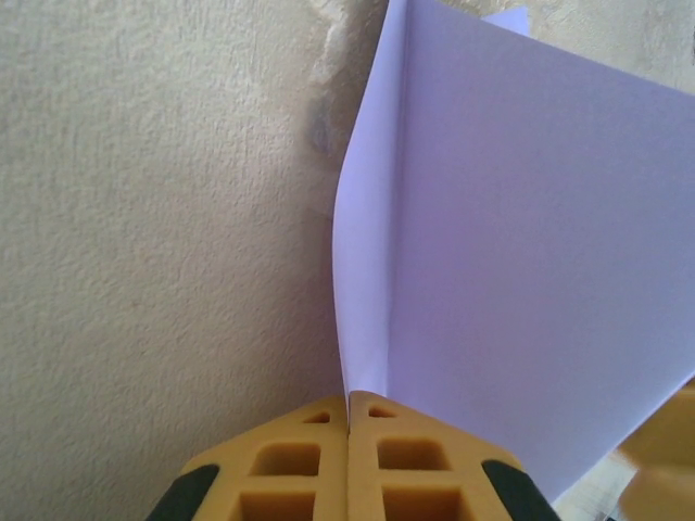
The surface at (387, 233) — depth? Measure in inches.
roughly 4.0 inches
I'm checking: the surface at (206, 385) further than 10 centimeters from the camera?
no
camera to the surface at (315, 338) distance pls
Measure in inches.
roughly 3.9 inches
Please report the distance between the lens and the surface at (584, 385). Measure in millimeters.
roughly 101 millimeters
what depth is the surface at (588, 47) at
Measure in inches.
roughly 6.4 inches
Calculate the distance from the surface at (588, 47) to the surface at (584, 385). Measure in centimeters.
roughly 13.3 centimeters
